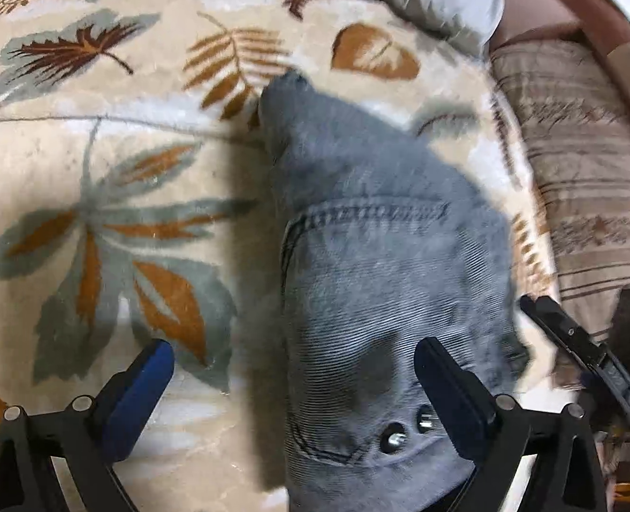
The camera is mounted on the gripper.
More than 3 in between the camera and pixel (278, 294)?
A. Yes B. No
A.
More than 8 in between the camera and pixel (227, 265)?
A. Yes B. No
B.
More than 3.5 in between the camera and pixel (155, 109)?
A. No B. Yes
B.
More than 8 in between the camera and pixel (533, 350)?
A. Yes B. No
A.
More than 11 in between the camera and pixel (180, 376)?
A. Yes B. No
B.
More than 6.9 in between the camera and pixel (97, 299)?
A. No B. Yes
A.
